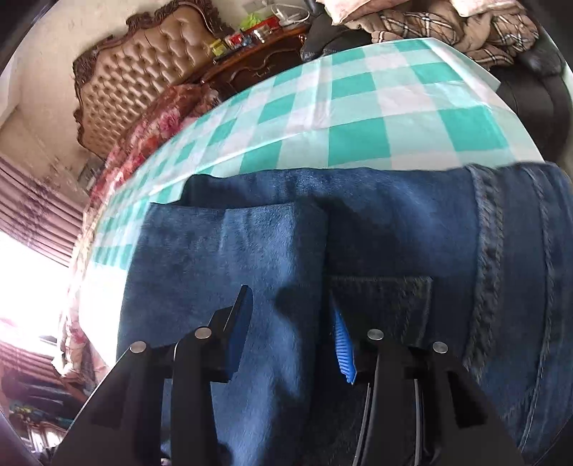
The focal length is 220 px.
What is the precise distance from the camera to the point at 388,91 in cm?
18.9

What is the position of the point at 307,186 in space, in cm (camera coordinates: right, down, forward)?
(1.4, -3.9, 16.4)

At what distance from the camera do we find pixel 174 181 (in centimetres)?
35.2

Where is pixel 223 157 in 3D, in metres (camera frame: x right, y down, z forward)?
(-0.093, -0.113, 0.288)

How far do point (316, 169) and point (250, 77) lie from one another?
38.36 inches

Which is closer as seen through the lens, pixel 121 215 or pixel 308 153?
pixel 308 153

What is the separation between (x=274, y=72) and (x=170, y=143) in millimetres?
628

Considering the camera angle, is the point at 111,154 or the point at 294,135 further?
the point at 111,154

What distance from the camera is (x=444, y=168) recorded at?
13.1 cm

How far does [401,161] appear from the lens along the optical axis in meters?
0.152

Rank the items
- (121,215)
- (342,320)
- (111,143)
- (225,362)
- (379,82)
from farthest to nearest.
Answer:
(111,143), (121,215), (379,82), (342,320), (225,362)

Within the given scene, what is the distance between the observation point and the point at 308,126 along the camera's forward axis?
224mm

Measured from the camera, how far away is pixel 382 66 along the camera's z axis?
21.2 centimetres

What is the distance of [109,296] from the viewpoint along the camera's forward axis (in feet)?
1.187

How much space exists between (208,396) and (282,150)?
22.8 centimetres

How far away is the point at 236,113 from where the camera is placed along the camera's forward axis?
0.339m

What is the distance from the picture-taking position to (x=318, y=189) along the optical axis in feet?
0.521

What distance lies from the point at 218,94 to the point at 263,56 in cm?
33.1

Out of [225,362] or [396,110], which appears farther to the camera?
[396,110]

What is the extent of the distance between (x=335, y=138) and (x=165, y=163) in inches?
16.24

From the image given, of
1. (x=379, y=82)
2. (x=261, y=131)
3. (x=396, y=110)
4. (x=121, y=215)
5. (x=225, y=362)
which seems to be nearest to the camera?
(x=225, y=362)

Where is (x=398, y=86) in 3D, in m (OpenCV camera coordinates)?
(0.124, -0.172, 0.184)

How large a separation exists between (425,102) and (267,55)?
0.897m
